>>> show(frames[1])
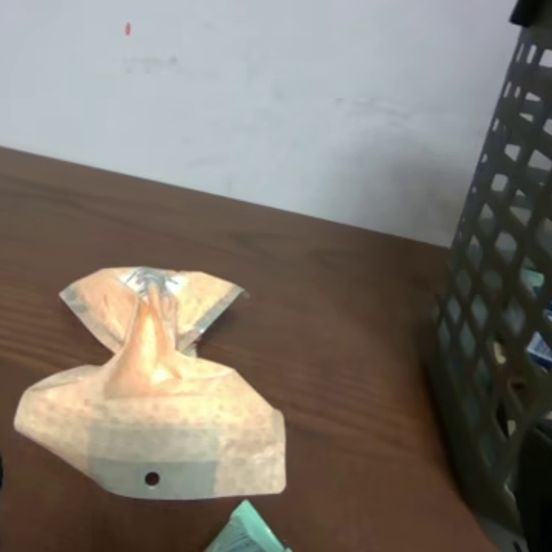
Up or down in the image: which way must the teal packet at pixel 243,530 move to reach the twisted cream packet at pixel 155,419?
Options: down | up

up

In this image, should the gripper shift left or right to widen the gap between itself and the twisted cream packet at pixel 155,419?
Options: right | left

right

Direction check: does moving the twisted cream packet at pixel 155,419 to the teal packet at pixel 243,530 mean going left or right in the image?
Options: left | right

right

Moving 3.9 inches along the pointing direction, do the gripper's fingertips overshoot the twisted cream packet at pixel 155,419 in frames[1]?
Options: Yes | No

No

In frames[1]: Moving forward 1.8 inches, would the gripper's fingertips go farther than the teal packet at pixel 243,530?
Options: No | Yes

No

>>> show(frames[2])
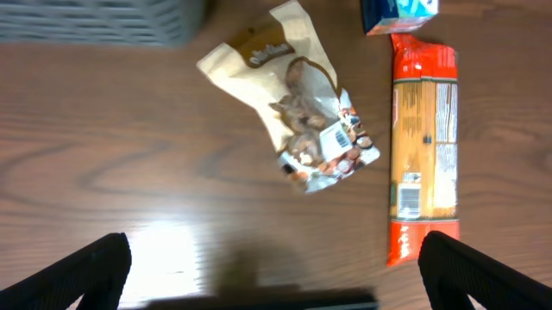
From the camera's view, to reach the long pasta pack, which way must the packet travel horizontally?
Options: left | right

right

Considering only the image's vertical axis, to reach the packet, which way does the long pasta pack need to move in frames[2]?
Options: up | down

up

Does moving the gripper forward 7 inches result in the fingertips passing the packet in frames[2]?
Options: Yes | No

No

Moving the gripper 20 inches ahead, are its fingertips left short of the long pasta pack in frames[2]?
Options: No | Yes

No

